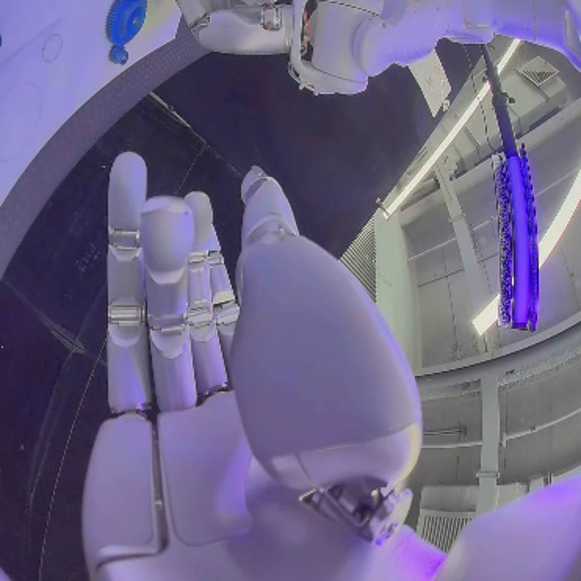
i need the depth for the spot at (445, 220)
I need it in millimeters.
The depth is 2479 mm.
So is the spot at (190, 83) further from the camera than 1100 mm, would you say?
no
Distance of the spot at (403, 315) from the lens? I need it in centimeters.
Depth: 226 cm.
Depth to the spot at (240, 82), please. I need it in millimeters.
Maybe 752 mm.
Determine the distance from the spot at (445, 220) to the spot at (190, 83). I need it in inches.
I'd say 126 in.
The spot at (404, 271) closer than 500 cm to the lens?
yes
